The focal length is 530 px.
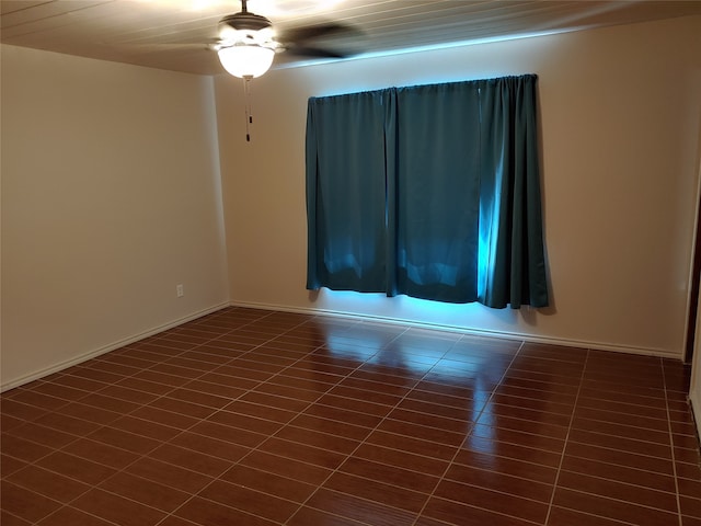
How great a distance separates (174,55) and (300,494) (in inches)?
131

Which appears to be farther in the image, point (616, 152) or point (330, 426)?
point (616, 152)

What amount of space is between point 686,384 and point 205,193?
4.29 m

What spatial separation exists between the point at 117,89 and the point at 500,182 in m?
3.13

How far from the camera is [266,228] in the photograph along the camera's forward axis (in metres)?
5.30

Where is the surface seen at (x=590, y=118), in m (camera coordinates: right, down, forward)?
(1.73, -1.04, 3.81)

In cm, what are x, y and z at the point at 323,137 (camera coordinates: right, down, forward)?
(-24, -113, 478)

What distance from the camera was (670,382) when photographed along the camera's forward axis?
134 inches

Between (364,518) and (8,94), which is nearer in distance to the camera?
(364,518)

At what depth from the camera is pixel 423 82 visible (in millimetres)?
4324

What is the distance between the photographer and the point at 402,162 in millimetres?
4469

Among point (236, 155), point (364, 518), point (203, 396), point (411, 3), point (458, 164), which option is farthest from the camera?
point (236, 155)

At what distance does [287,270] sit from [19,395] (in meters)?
2.48

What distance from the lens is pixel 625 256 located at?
384 cm

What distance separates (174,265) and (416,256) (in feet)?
7.34

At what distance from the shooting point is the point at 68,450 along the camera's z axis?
9.38ft

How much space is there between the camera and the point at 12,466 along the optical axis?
2.73 metres

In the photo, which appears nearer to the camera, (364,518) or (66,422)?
(364,518)

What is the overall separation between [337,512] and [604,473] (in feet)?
4.16

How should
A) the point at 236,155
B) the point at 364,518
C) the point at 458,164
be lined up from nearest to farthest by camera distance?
the point at 364,518 < the point at 458,164 < the point at 236,155

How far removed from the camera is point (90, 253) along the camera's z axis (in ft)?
13.5

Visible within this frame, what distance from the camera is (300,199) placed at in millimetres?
5070

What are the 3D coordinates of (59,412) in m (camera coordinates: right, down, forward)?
(-1.82, 0.93, 3.30)
